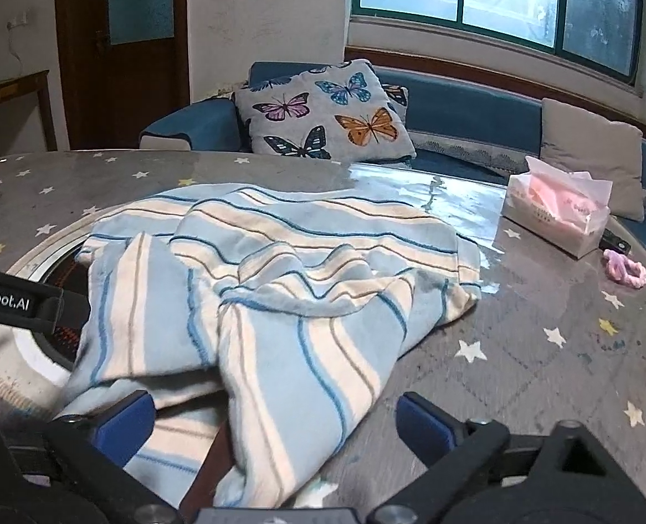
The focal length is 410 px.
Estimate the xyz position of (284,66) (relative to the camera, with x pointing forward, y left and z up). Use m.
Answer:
(1.768, 0.156, 0.914)

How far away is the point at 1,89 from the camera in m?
1.57

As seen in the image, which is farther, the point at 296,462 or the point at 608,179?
the point at 608,179

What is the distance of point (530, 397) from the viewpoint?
9.44 inches

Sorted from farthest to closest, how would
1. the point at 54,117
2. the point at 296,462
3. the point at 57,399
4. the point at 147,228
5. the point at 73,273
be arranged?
1. the point at 54,117
2. the point at 147,228
3. the point at 73,273
4. the point at 57,399
5. the point at 296,462

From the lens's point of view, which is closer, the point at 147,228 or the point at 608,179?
the point at 147,228

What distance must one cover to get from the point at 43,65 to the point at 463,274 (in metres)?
2.65

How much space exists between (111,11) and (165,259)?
2.59 meters

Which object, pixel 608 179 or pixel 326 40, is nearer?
pixel 608 179

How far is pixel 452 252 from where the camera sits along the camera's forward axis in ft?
1.30

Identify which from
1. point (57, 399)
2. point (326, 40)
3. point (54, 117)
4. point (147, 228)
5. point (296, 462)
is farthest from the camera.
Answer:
point (54, 117)

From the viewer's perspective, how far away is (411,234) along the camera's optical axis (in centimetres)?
41.2

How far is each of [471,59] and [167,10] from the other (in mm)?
1802

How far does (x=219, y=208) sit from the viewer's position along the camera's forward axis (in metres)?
0.43

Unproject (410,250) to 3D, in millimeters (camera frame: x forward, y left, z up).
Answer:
(377, -81, 11)

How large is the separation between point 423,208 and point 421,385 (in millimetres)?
281

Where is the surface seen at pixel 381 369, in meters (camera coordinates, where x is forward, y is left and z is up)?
(0.230, -0.034, -0.061)

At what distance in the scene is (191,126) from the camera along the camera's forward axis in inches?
51.30

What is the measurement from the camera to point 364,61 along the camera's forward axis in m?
1.62

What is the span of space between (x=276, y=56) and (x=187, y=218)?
5.697ft

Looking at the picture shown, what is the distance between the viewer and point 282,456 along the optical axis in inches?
5.98

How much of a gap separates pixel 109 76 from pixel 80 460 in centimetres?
263.9

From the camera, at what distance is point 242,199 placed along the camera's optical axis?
0.46 meters
